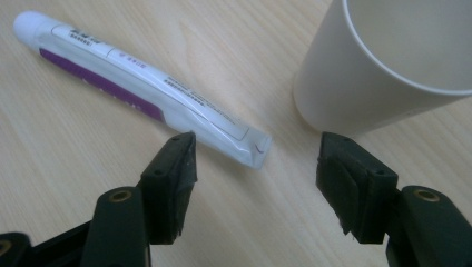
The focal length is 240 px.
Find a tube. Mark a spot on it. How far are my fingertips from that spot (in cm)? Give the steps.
Where the fingertips would meet: at (254, 147), depth ≈ 11.2 cm
Tube: at (108, 69), depth ≈ 16.2 cm
Forward = object depth − fingertip depth = 16.2 − 11.2 = 5.0 cm
Right of the fingertips ≈ -9.5 cm
Down from the fingertips ≈ -5.0 cm
Straight-line distance = √(forward² + right² + down²) = √(5.0² + (-9.5)² + (-5.0)²) = 11.8 cm
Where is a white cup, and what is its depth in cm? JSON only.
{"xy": [385, 69], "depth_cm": 8.8}
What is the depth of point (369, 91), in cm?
10.4
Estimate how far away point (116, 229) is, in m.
0.05
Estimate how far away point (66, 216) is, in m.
0.17
